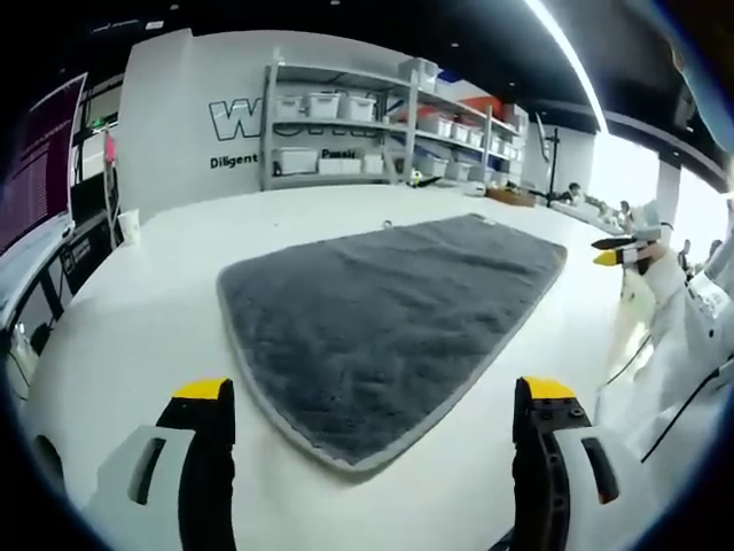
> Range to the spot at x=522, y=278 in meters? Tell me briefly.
0.3 m, roughly.
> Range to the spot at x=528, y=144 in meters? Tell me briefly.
4.5 m, roughly.
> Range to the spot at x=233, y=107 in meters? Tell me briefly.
1.8 m, roughly.
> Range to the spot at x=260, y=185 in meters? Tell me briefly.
2.3 m, roughly.
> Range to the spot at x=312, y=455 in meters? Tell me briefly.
0.1 m, roughly.
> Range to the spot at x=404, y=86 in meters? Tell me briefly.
2.1 m, roughly.
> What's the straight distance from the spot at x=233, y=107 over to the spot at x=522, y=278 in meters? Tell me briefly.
Around 2.8 m, point to point.
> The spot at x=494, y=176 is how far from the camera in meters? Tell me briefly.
About 3.6 m.
